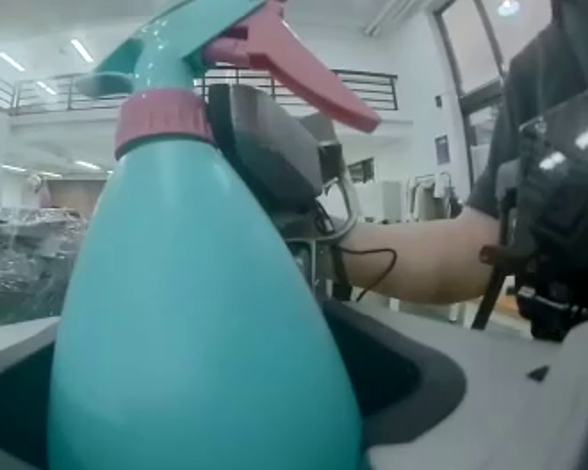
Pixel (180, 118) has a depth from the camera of 0.068 m.
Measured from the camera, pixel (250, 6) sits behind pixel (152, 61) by 0.023 m.
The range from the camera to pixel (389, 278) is 0.295 m.
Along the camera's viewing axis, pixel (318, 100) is 0.103 m out.
